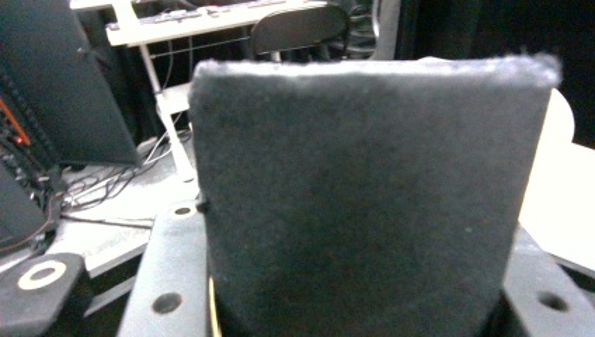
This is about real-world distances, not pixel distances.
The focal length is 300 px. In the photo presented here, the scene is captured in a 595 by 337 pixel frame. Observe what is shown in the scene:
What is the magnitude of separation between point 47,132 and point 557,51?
2116 mm

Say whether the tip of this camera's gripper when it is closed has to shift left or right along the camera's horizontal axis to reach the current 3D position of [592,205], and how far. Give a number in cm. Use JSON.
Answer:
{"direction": "right", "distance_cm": 33.5}

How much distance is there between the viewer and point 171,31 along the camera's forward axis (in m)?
1.22

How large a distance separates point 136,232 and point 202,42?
1.09 meters

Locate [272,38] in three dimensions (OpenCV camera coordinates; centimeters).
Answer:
(-9.7, -54.2, 126.9)

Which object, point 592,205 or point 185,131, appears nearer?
point 592,205

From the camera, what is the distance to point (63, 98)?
135.2 cm

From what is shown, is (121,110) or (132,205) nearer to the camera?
(132,205)

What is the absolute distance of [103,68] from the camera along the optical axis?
1.45 meters

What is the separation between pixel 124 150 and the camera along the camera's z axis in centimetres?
146.7

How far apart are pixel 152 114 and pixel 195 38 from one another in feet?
1.67

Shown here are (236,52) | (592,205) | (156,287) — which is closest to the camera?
(156,287)

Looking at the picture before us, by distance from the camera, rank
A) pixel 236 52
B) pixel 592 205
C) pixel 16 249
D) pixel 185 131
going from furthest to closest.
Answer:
pixel 185 131
pixel 236 52
pixel 16 249
pixel 592 205

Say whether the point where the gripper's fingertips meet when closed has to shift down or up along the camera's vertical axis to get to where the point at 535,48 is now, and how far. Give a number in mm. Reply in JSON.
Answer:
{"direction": "up", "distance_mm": 390}

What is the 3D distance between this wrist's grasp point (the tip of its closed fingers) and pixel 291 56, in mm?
1912

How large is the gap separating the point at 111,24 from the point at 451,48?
4.840ft

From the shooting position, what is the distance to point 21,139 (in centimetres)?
142.5

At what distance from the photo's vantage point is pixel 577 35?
2.854 feet

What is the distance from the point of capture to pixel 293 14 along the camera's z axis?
1.25 metres

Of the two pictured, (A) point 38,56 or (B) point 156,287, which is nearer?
(B) point 156,287

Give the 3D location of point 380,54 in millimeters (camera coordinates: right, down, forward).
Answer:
(377, -505, 1344)

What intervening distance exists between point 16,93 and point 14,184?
0.53m

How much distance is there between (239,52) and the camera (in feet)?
6.07

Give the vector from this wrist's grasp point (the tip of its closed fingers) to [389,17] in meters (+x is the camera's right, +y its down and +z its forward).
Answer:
(0.373, -0.626, 1.131)

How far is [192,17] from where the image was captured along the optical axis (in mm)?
1437

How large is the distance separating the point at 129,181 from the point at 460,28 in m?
1.71

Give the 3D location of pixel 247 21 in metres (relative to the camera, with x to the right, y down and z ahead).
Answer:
(-0.214, -0.647, 1.339)
